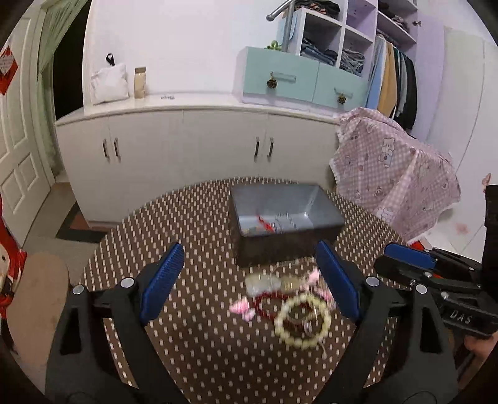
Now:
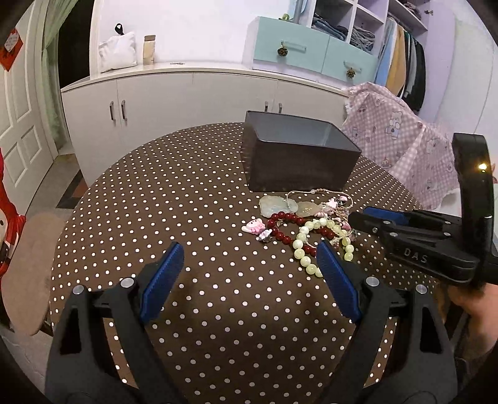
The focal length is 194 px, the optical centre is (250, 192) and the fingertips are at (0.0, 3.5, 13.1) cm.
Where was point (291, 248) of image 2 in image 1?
[272, 326]
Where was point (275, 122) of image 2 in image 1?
[259, 194]
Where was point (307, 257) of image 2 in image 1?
[286, 333]
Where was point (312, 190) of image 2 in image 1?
[297, 259]
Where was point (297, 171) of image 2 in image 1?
[281, 245]
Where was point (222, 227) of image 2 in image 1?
[212, 307]
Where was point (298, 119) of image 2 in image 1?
[282, 188]
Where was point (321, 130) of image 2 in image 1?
[305, 196]
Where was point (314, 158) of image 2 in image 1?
[295, 236]
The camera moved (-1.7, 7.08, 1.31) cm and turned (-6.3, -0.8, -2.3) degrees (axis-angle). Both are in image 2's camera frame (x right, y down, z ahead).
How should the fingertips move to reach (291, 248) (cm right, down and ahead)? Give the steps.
In image 1: (272, 326)
Lens distortion: too large to triangulate
Depth by eye ≈ 17.5 cm
Right of the camera ≈ 3.9 cm
Down from the camera ≈ 5.4 cm
Offset = (right, down, depth) - fingertips = (3.9, 5.4, 17.5) - (0.0, 3.5, 13.1) = (3.9, 1.9, 4.4) cm
Between the fingers? no
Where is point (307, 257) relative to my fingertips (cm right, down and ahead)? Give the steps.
In image 1: (286, 333)
Lens distortion: too large to triangulate
Depth by eye ≈ 15.7 cm
Right of the camera ≈ 5.0 cm
Down from the camera ≈ 5.8 cm
Offset = (right, down, depth) - fingertips = (5.0, 5.8, 15.7) - (0.0, 3.5, 13.1) = (5.0, 2.3, 2.6) cm
Between the fingers? no
